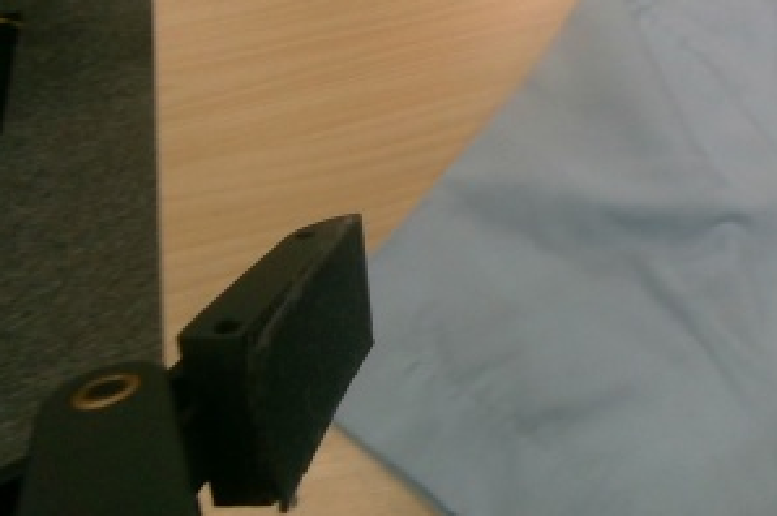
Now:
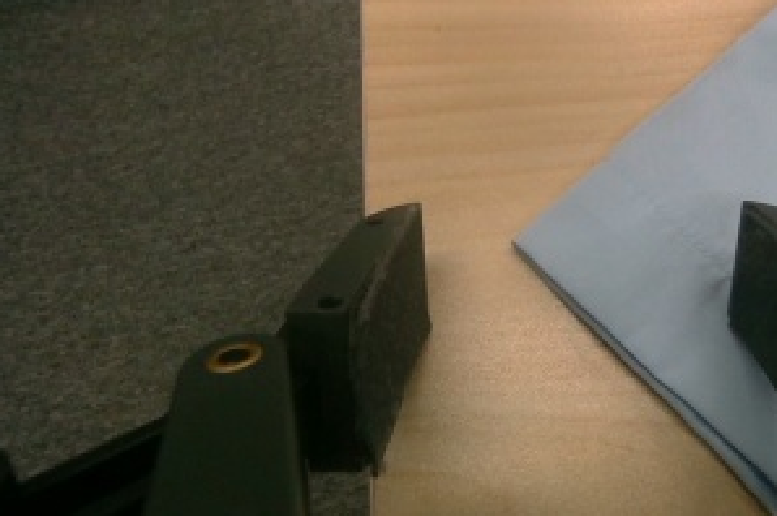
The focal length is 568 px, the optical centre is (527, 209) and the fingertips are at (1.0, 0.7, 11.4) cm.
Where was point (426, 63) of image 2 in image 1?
[208, 243]
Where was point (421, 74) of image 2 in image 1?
[205, 252]
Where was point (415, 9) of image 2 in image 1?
[200, 201]
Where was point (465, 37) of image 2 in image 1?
[237, 218]
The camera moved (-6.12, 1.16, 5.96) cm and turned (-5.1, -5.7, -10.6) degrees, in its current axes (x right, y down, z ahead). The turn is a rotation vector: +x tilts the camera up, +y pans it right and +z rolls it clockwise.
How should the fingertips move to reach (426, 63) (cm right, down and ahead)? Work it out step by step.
Match in image 1: (208, 243)
Lens distortion: small
With the camera's turn undone = (208, 243) rotated by (5.1, 5.7, 10.6) degrees = (281, 141)
Parallax in x = 281 - 426 = -145 px
Pixels from centre = 281 - 527 = -246 px
Depth = (focal length * move right - pixels from centre * move ahead) / parallax = (568 * (-6.12) - (-246) * 5.96) / (-145) = (-3476.16 - (-1466.16)) / (-145) = -2010 / (-145) = 13.9 cm
Right of the camera = (x - centre x) * depth / focal length = (426 - 527) * 13.9 / 568 = -2.5 cm
Down from the camera = (y - centre y) * depth / focal length = (63 - 209) * 13.9 / 568 = -3.6 cm
Offset = (right, down, depth) - fingertips = (-2.5, -3.6, 13.9) - (1.0, 0.7, 11.4) = (-3.5, -4.3, 2.5) cm
Between the fingers? no
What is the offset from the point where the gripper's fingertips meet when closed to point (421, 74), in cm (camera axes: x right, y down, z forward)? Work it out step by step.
Match in image 1: (205, 252)
Lens distortion: small
With the camera's turn undone = (205, 252) rotated by (5.1, 5.7, 10.6) degrees = (277, 149)
Parallax in x = 277 - 421 = -144 px
Pixels from centre = 277 - 527 = -250 px
Depth = (focal length * move right - pixels from centre * move ahead) / parallax = (568 * (-6.12) - (-250) * 5.96) / (-144) = (-3476.16 - (-1490)) / (-144) = -1986.16 / (-144) = 13.8 cm
Right of the camera = (x - centre x) * depth / focal length = (421 - 527) * 13.8 / 568 = -2.6 cm
Down from the camera = (y - centre y) * depth / focal length = (74 - 209) * 13.8 / 568 = -3.3 cm
Offset = (right, down, depth) - fingertips = (-2.6, -3.3, 13.8) - (1.0, 0.7, 11.4) = (-3.6, -4.0, 2.4) cm
Between the fingers? no
